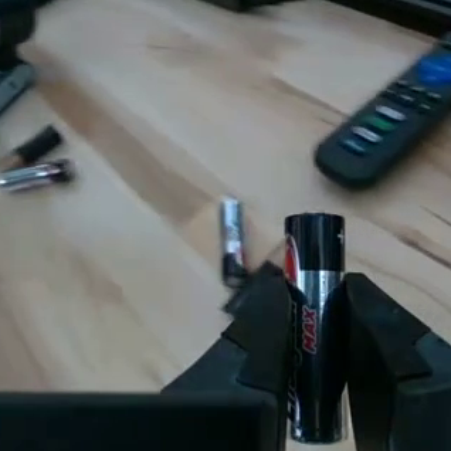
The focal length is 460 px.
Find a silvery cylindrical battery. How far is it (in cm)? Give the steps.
Pixel: (315, 234)
Opposite edges: (314, 213), (320, 442)
Span in the image = √((320 − 314)² + (442 − 213)²) = 229 px
True span ≈ 4.6 cm
Depth = focal length × true span / span in the image = 460 × 4.6 / 229 = 9.2 cm
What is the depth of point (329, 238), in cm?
9.6
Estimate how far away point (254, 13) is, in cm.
39.4
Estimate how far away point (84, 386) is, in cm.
22.1
